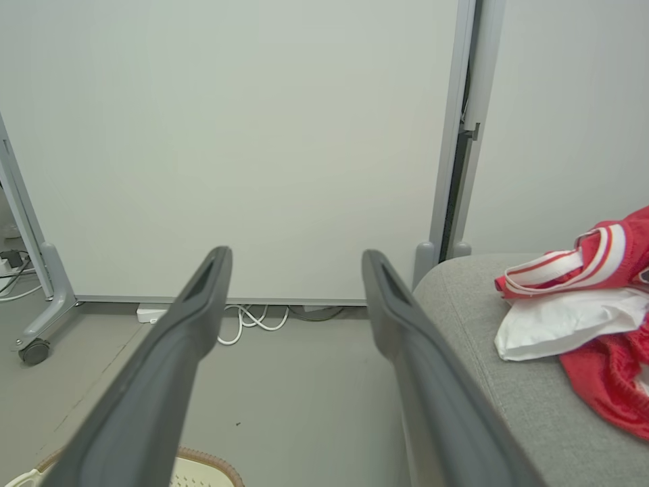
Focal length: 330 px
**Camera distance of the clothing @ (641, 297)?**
About 273 millimetres.

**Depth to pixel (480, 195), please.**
The depth is 729 millimetres.

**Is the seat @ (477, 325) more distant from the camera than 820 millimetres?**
Nope

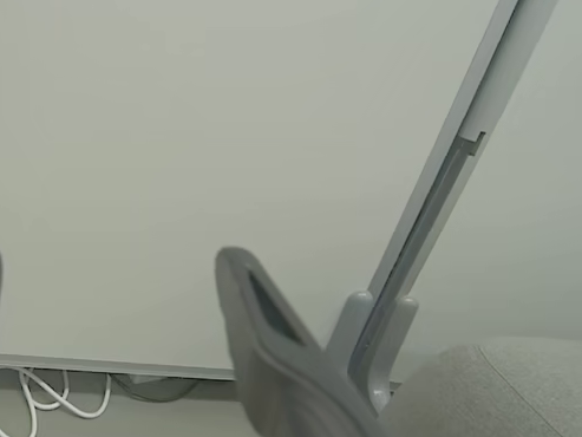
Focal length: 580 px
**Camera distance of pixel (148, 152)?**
About 688 millimetres.

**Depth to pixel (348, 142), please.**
The depth is 793 millimetres.

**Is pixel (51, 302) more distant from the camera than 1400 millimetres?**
Nope

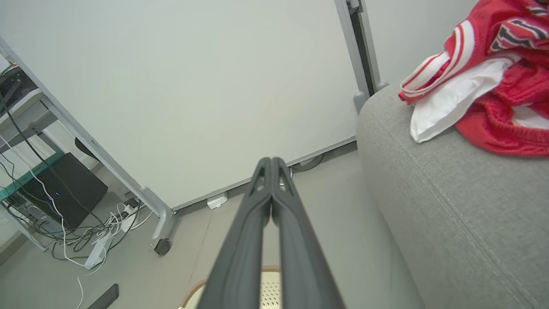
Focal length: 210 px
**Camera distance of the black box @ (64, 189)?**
About 1530 millimetres.

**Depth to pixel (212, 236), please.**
The depth is 842 millimetres.

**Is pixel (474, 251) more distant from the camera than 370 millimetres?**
Nope

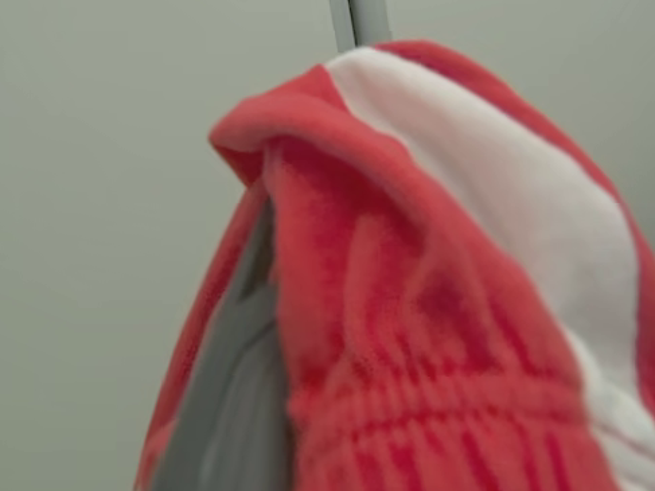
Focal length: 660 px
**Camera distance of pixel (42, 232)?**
About 597 millimetres.

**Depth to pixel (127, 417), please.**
The depth is 680 millimetres.

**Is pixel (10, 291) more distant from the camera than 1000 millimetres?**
Nope

